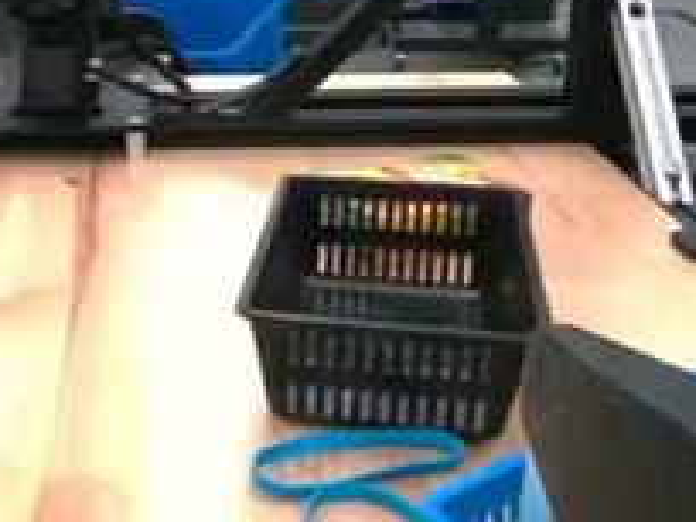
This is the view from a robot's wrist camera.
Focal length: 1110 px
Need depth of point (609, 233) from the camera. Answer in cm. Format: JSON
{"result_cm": 64.8}
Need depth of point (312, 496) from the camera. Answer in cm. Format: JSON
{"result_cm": 40.2}
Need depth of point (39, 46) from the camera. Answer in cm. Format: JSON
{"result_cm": 71.1}
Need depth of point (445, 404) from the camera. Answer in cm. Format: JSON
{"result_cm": 43.2}
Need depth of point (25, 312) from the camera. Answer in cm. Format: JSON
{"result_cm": 51.5}
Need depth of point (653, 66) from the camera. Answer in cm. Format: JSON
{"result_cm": 73.1}
